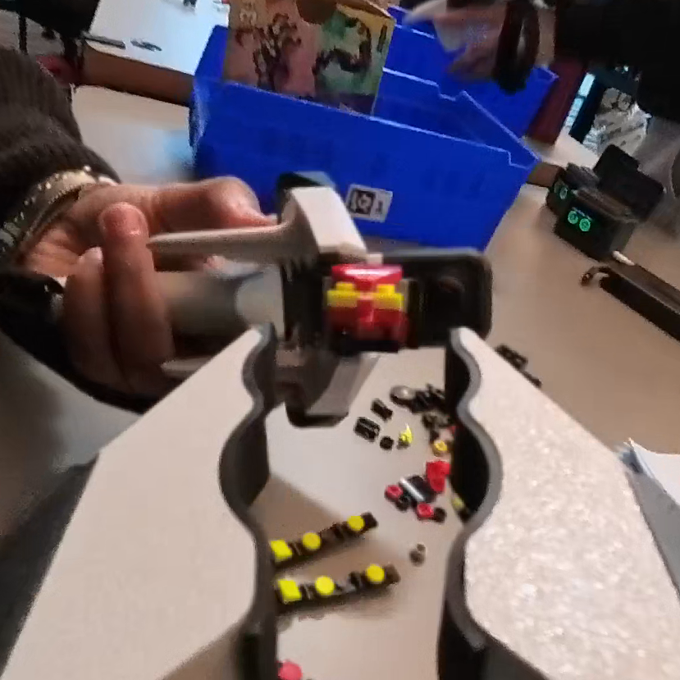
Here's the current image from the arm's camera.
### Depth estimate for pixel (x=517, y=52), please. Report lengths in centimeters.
Maybe 74.5 cm.

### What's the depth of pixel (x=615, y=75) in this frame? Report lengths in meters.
Looks like 2.644 m.

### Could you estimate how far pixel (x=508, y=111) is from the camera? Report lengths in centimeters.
It's 91.5 cm away.

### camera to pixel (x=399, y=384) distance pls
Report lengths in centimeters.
Roughly 42.0 cm.

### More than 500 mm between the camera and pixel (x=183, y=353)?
Nope

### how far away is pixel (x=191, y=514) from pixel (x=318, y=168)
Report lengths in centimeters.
approx 50.9 cm

